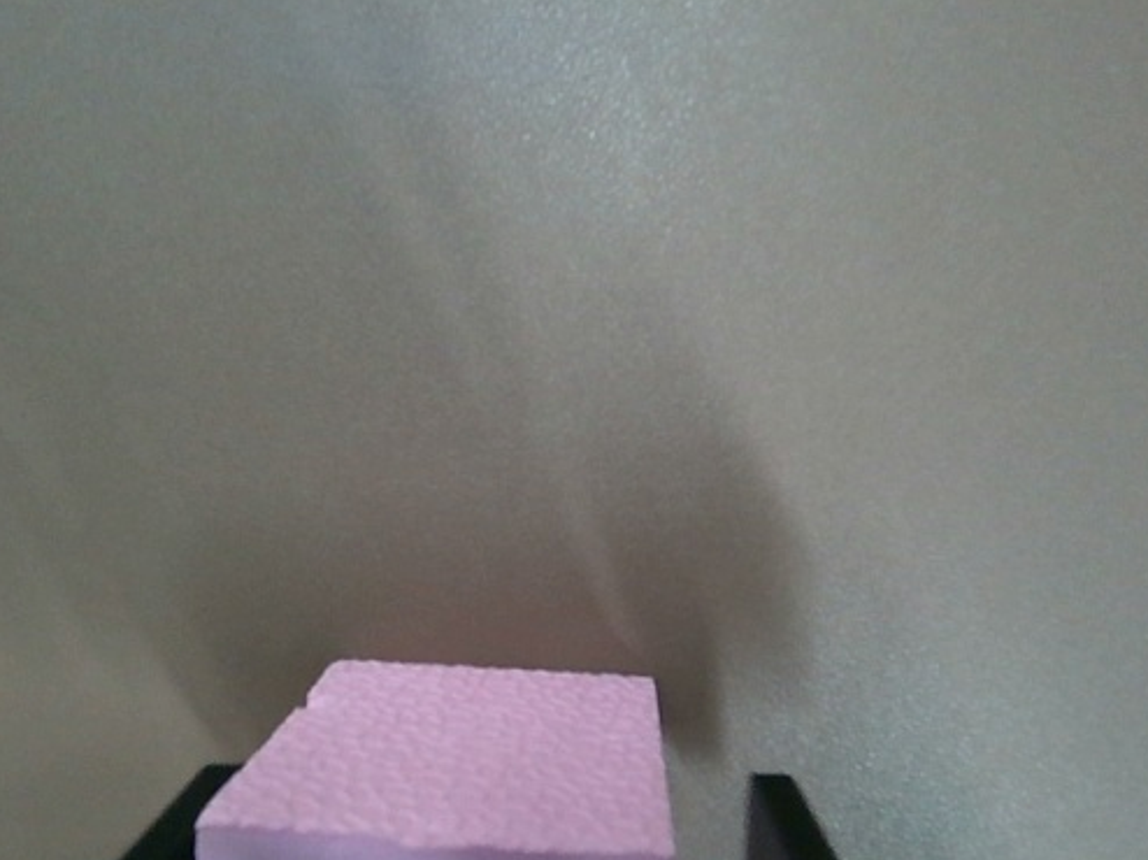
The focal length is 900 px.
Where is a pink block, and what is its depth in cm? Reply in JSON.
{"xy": [438, 856], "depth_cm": 10.9}
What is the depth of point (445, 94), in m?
0.153
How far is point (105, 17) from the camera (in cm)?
15.4
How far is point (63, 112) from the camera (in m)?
0.157
